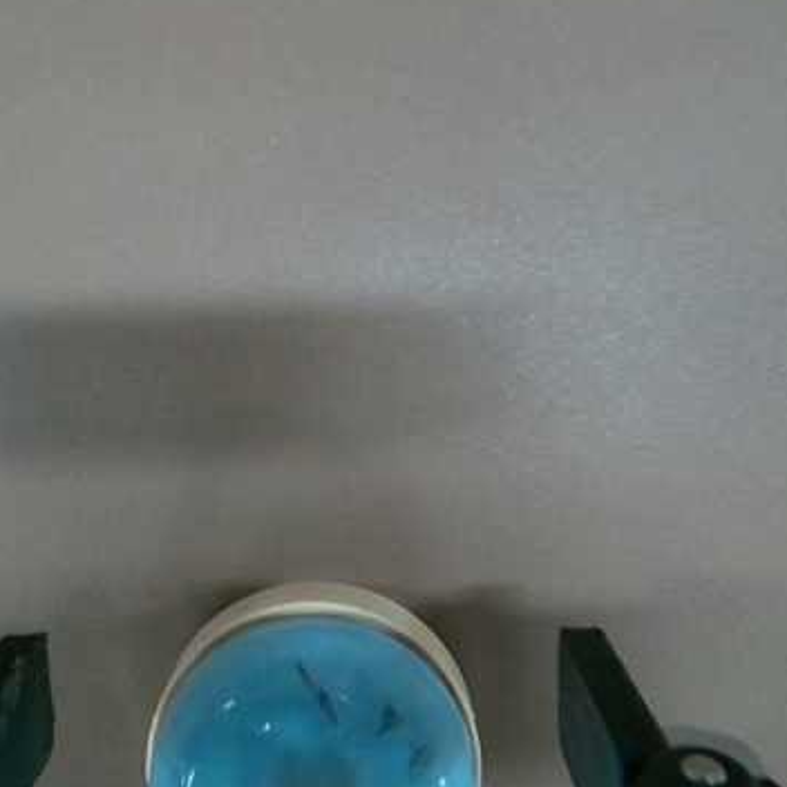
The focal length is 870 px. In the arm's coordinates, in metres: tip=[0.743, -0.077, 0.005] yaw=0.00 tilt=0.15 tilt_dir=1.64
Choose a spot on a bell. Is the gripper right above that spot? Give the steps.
Bell: pixel (314, 756)
Where the gripper would land: (303, 647)
Gap right in the image ~ 0.003 m
Gap up in the image ~ -0.009 m
Image right, in the arm's axes = (cos(yaw), sin(yaw)) = (cos(0.00), sin(0.00)) = (1.000, 0.000)
Image up, in the arm's axes = (-sin(yaw), cos(yaw)) = (0.000, 1.000)
Move = gap right * image right + gap up * image up = 0.003 * (1.000, 0.000) + (-0.009) * (0.000, 1.000) = (0.003, -0.009) m
Goal = tip + move = (0.743, -0.077) + (0.003, -0.009) = (0.746, -0.086) m
Distance to move = sqrt(0.003**2 + (-0.009)**2) = 0.009 m
Lined up (within 0.02 m)? 0.009 < 0.02, so yes
